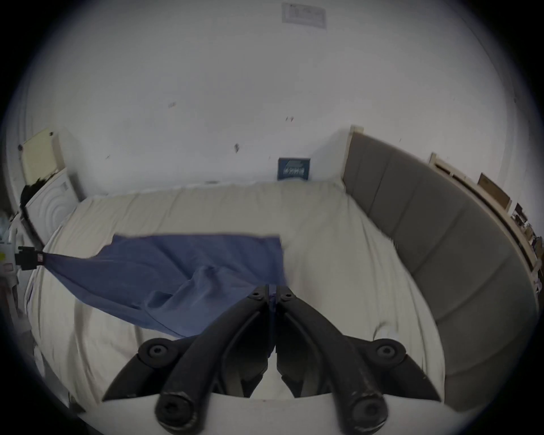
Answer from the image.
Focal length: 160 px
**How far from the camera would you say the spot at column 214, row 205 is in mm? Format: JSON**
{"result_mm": 628}

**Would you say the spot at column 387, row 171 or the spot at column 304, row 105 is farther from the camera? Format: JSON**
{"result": "spot at column 304, row 105"}

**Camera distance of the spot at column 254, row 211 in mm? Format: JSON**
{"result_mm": 593}

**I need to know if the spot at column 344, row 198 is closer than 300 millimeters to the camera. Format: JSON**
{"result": false}

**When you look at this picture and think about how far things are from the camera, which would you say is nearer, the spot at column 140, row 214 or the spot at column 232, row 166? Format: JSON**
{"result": "spot at column 140, row 214"}

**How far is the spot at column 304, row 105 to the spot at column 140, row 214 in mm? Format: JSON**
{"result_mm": 934}

